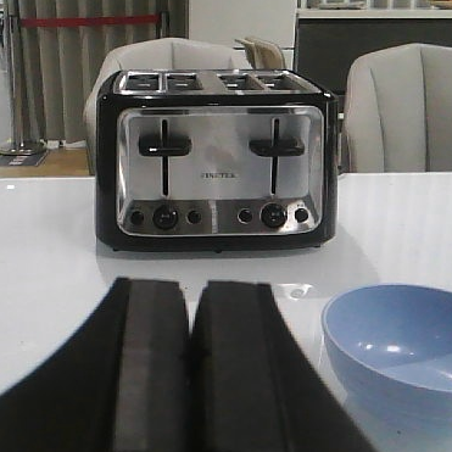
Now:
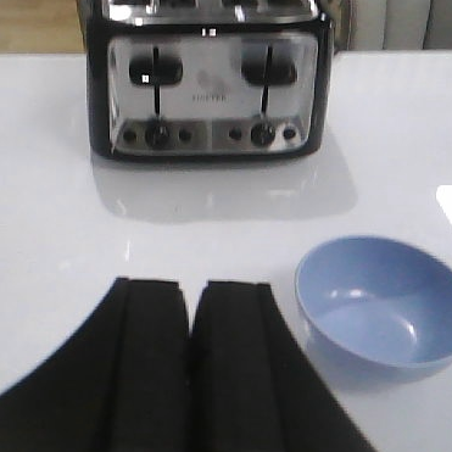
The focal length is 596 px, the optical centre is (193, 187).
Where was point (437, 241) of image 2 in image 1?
out of view
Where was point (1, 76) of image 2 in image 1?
[10, 191]
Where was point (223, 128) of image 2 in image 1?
[233, 209]
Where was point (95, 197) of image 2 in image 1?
[99, 279]
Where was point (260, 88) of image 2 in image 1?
[268, 161]
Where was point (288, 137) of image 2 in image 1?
[300, 219]
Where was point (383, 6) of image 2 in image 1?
[380, 153]
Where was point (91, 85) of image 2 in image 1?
[100, 164]
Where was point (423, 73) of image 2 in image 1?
[430, 184]
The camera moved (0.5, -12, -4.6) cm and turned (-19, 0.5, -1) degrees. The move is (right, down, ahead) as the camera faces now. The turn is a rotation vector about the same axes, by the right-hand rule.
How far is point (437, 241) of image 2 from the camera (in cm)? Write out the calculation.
Match in image 1: out of view, so can't triangulate
Depth by eye ≈ 59.6 cm
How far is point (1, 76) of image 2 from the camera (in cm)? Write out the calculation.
Match in image 1: (10, 191)
Lens distortion: small
Without the rotation = (10, 191) rotated by (19, -0.5, 1) degrees = (-4, -18)
Shift in y = -18 - 76 = -94 px
Pixels from centre = -18 - 187 = -205 px
Depth = (focal length × move down - pixels from centre × move ahead) / shift = (596 × (-12) - (-205) × (-4.6)) / (-94) = (-7152 - 943) / (-94) = -8095 / (-94) = 86.1 cm
